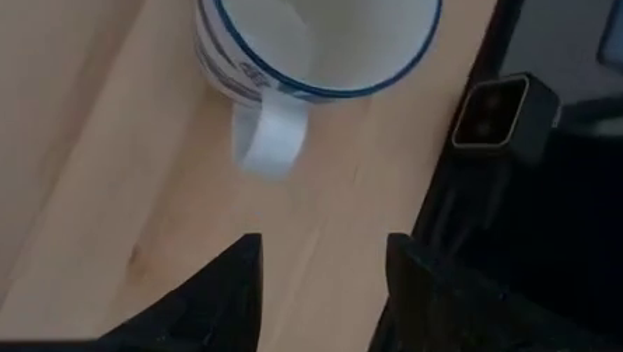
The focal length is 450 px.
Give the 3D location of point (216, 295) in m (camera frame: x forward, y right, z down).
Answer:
(0.072, -0.015, 0.019)

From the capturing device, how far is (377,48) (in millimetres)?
165

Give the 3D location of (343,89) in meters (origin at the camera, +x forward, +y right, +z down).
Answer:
(0.153, 0.011, -0.029)

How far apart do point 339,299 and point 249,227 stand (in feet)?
0.233

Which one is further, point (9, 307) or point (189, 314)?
point (9, 307)

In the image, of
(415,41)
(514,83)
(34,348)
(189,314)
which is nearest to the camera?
(34,348)

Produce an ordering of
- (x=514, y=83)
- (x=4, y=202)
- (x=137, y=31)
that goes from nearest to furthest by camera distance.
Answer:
(x=4, y=202) → (x=137, y=31) → (x=514, y=83)

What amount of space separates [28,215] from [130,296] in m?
0.063

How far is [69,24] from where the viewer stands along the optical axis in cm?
21.5

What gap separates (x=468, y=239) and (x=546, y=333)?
222 mm

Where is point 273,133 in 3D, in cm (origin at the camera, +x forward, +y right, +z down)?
(15.4, -1.3, -1.4)

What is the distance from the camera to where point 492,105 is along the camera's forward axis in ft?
0.879

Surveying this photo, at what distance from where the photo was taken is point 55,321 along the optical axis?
0.215 meters

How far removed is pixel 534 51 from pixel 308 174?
0.186m

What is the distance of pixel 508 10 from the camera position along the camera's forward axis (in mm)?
313

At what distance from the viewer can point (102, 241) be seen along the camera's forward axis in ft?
0.730

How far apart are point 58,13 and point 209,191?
11.4cm

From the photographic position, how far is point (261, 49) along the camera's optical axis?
0.823ft

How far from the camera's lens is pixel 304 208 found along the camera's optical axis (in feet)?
0.861

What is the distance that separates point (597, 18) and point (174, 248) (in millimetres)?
342

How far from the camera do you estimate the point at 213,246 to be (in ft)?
0.798

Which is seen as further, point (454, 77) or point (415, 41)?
point (454, 77)

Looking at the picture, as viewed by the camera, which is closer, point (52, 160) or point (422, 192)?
point (52, 160)
